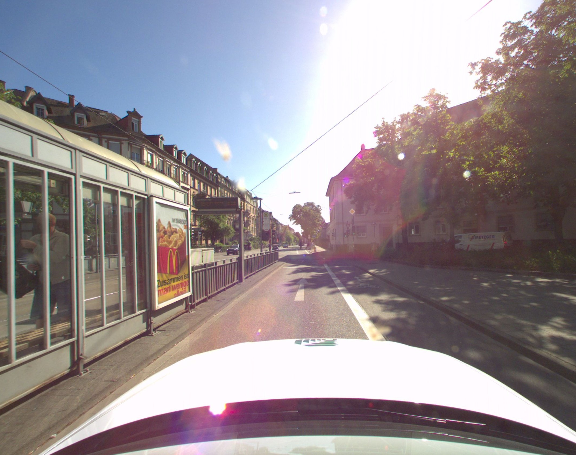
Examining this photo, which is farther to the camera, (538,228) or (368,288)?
(538,228)

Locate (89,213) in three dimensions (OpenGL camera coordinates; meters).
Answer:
(-2.38, 0.16, -3.43)

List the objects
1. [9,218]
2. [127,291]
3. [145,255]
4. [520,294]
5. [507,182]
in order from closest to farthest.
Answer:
[9,218], [127,291], [145,255], [520,294], [507,182]

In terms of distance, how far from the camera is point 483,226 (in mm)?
25857

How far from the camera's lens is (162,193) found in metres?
4.98

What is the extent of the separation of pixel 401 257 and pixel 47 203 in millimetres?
16873

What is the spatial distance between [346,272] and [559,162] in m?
9.08

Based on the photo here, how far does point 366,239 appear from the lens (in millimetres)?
34222

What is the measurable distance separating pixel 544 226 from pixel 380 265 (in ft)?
64.1

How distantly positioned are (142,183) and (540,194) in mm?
27010

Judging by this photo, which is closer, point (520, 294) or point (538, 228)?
point (520, 294)

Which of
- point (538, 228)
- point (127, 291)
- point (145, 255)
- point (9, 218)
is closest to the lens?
point (9, 218)

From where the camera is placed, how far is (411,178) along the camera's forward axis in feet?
56.1

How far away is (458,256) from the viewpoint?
1097 centimetres

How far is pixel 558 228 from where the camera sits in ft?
61.4

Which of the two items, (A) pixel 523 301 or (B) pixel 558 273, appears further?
(B) pixel 558 273

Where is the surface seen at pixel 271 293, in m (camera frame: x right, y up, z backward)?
(-0.49, -2.04, -8.16)

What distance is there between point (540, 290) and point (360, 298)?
4426mm

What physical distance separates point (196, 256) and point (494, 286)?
7991 millimetres

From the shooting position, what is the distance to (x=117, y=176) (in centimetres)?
392

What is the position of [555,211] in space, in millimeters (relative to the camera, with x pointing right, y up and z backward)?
(21329, 1289, -18875)

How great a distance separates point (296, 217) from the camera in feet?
246

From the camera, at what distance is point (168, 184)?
520 centimetres
